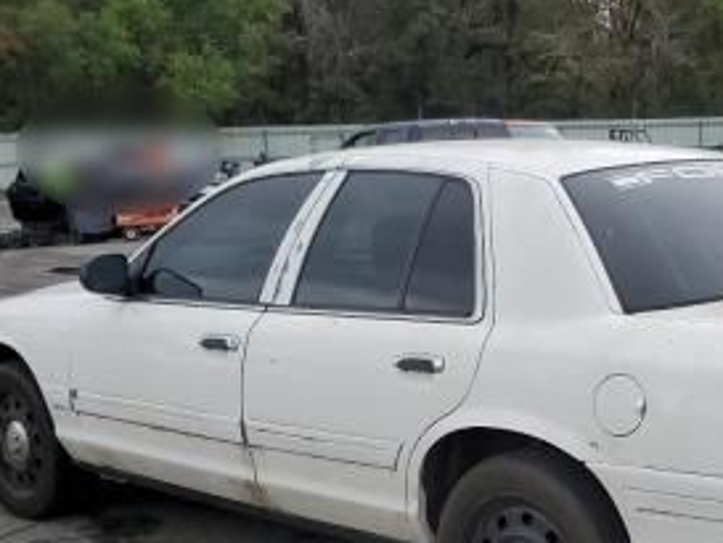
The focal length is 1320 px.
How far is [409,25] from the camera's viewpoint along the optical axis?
47901mm

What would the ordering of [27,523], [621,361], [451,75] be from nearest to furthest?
[621,361] → [27,523] → [451,75]

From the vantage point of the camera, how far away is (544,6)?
1893 inches

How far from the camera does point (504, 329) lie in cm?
383

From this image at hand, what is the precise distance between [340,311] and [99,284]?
4.41 ft

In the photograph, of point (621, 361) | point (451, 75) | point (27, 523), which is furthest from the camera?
point (451, 75)

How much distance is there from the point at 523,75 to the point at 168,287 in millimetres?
44937

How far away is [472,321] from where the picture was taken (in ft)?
12.9

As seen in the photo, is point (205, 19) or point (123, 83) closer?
point (123, 83)

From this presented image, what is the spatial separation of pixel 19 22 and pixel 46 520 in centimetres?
4299

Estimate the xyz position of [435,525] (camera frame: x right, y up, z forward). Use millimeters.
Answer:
(228, -794, 4087)

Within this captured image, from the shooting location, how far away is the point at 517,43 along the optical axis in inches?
1907

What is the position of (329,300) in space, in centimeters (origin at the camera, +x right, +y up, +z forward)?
(-10, -10, 447)

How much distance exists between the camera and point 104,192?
63.3ft

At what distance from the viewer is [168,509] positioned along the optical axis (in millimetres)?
6058

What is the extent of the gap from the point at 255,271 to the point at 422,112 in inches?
1753

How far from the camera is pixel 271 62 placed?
157ft

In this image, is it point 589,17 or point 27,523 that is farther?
point 589,17

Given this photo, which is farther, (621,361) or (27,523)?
(27,523)

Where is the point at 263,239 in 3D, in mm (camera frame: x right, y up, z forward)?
(-344, 109, 4873)

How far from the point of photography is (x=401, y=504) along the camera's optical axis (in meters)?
4.11

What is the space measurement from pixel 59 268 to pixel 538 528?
13.6 m

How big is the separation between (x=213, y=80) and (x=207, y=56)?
3754mm
